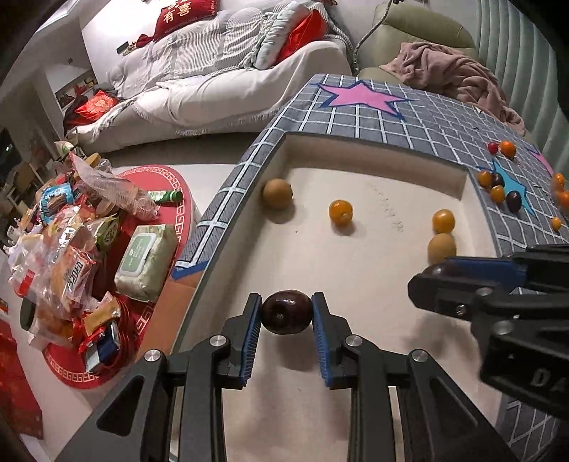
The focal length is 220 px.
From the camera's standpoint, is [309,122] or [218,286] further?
[309,122]

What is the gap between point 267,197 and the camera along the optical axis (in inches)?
6.95

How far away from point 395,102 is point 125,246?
0.649 meters

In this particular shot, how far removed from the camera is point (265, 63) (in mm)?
803

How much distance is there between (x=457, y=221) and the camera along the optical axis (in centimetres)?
16.7

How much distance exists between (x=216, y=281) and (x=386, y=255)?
0.404 feet

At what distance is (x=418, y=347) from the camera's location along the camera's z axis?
0.375ft

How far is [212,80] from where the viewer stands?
87.2cm

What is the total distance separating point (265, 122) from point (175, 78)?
3.602 feet

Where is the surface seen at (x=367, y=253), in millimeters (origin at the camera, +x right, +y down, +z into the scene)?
(60, 8, 157)

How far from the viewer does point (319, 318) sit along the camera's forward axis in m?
0.096

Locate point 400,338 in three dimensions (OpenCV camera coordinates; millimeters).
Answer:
(74, 63, 120)

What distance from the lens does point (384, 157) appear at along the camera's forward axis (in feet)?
0.639

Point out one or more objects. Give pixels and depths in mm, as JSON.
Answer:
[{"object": "cream tray", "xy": [355, 256], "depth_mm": 158}, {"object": "white sofa", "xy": [221, 91], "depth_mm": 853}, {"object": "dark purple plum", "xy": [287, 313], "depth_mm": 106}, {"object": "red round mat", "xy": [170, 178], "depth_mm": 571}]

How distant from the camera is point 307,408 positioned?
10.3 centimetres

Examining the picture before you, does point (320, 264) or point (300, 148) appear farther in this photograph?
point (300, 148)

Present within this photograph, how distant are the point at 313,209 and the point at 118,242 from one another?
0.435 metres

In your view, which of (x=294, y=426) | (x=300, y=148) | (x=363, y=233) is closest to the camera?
(x=294, y=426)
